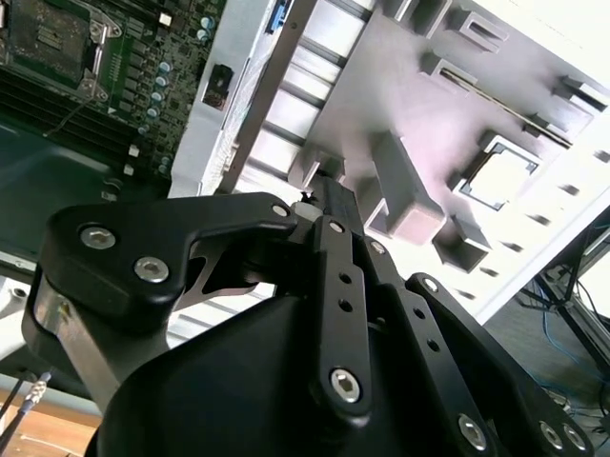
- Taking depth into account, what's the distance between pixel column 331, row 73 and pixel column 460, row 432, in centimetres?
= 31.0
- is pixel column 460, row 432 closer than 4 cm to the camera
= No
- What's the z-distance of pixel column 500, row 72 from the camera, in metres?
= 0.313
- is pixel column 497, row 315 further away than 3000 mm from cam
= No
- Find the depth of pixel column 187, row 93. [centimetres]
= 31.8
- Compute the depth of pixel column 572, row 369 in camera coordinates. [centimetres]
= 172.1
